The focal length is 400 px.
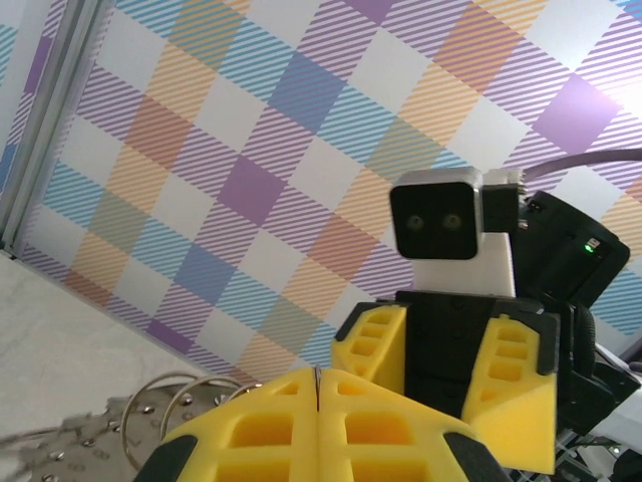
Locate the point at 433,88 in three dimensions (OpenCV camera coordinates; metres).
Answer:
(0.173, -0.224, 0.573)

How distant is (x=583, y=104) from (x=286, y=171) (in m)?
0.445

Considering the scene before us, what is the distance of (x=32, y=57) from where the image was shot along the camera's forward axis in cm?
56.0

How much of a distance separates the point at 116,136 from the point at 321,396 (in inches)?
26.97

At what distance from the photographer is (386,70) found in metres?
0.572

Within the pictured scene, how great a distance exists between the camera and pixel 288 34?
57.2cm

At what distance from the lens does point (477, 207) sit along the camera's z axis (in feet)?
0.602

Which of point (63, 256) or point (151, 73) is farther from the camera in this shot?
point (63, 256)

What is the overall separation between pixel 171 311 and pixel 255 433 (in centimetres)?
70.8

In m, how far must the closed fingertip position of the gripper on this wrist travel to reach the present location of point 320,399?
0.019

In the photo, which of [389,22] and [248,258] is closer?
[389,22]

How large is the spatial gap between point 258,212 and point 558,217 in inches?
19.02

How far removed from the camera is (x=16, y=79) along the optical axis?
21.86 inches

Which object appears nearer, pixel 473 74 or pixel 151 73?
pixel 473 74

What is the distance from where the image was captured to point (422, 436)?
2.46 inches

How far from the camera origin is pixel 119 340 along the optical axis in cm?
62.6

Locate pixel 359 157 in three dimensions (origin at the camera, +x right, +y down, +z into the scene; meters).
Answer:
(0.069, -0.132, 0.614)

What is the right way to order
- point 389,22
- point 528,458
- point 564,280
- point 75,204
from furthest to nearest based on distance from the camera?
point 75,204
point 389,22
point 564,280
point 528,458

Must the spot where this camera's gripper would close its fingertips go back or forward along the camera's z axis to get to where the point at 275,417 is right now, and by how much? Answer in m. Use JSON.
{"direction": "back", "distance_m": 0.022}

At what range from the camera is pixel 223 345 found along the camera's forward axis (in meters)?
0.735

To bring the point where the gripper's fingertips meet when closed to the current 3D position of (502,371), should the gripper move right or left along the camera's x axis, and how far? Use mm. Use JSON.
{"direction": "right", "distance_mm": 68}

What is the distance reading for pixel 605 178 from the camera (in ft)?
1.923

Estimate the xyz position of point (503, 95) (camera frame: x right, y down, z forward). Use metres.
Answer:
(0.272, -0.212, 0.566)

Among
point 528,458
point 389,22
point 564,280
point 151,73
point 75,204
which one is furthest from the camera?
point 75,204

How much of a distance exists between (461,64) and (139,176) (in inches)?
21.00

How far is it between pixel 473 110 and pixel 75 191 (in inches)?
26.18

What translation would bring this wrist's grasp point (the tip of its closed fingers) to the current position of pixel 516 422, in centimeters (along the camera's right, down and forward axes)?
(6.4, 2.3, 3.3)
